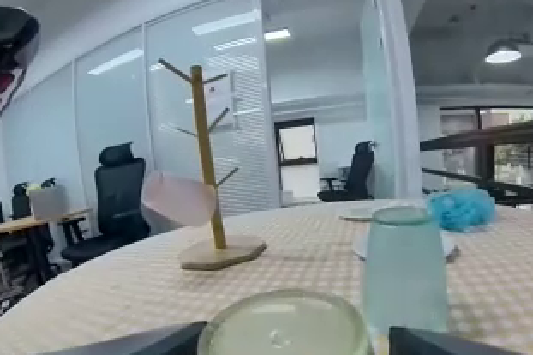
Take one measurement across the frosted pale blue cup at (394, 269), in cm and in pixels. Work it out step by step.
Actual size ~ 6.3 cm
Edge pixels: (366, 270), (445, 268)
Apparent size = sqrt((445 - 366)**2 + (270 - 268)**2) = 79 px
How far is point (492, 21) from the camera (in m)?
3.215
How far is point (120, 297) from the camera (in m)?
0.298
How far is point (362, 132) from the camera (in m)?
4.720
